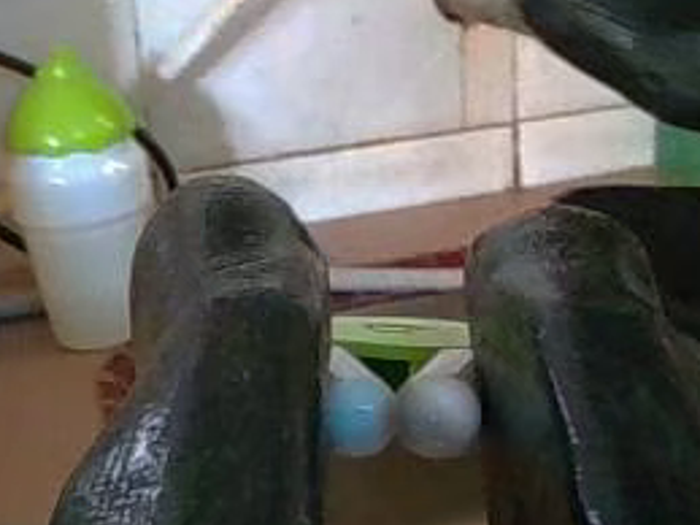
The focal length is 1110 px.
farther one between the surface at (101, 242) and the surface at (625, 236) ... surface at (101, 242)
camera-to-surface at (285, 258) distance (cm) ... 9.0
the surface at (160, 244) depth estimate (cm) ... 9.9
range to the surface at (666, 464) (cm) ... 6.6
